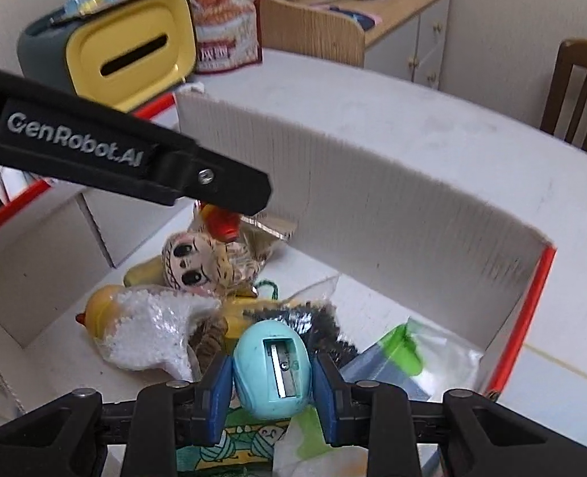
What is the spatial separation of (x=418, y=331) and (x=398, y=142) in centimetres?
27.3

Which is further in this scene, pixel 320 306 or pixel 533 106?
pixel 533 106

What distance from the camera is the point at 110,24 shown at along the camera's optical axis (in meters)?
0.376

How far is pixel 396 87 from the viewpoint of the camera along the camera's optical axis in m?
0.503

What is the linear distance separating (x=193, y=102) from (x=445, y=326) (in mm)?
233

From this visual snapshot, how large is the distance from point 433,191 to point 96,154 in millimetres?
174

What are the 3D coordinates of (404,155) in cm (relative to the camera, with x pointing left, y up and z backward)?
(-10.9, 8.2, -40.4)

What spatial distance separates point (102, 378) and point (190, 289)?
0.095 m

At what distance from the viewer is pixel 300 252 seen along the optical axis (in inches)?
12.40

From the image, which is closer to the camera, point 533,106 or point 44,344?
point 44,344

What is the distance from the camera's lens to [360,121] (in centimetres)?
44.7

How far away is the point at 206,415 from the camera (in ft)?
0.290

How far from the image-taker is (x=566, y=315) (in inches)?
10.79

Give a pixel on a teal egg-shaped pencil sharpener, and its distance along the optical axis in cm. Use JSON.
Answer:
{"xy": [273, 367], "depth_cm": 12.9}

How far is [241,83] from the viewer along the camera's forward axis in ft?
1.705

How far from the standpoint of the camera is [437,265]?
24.2cm

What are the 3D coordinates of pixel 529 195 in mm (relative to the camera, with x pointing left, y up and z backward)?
(-228, 44, -364)

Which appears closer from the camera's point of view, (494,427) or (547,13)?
(494,427)
